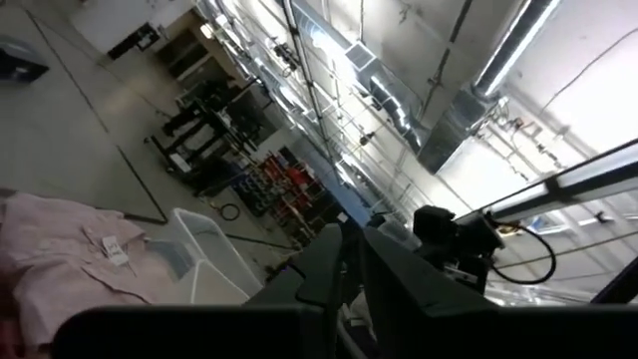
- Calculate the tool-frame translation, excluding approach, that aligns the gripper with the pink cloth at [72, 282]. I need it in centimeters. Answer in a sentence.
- Shift 30.9 centimeters to the left and 18.7 centimeters down.
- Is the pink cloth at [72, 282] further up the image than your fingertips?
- No.
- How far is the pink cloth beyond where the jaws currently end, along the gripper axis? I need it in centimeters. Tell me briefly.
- About 22.0 centimeters.
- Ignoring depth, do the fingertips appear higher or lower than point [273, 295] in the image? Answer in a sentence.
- The fingertips are higher in the image.
